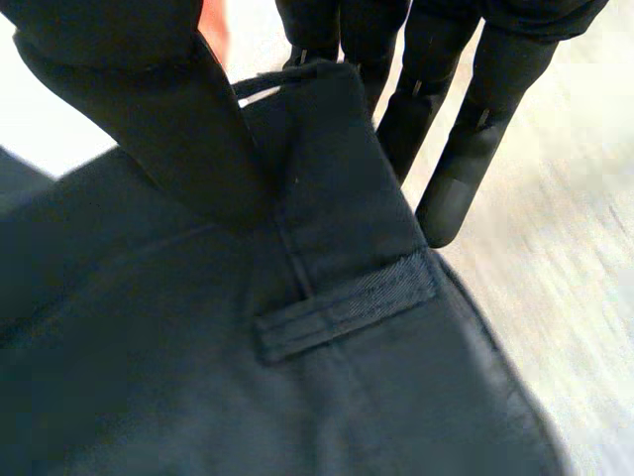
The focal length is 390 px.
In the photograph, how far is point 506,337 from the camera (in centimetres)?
51.3

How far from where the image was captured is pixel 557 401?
47.7cm
